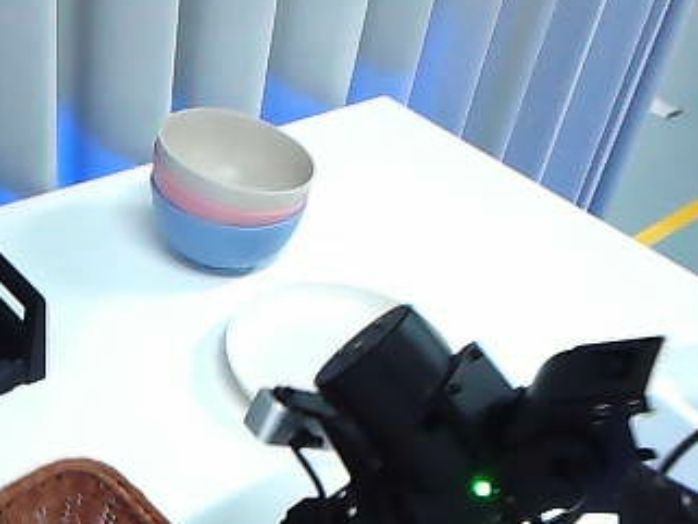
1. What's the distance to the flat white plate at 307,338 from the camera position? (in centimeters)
About 86.3 centimeters from the camera.
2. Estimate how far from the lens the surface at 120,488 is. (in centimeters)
Around 59.5 centimeters.
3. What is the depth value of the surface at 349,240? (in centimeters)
It's 102.3 centimeters away.
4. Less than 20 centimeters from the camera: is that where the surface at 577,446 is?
No.
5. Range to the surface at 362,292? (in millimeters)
It's about 923 millimeters away.
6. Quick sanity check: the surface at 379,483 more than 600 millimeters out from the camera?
No.
